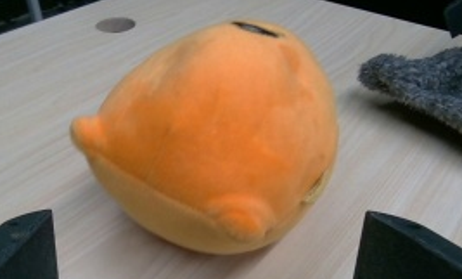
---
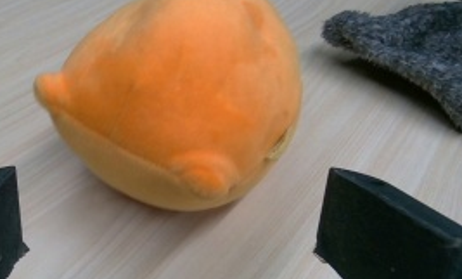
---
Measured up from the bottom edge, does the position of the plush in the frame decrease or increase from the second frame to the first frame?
decrease
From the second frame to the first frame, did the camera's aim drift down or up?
up
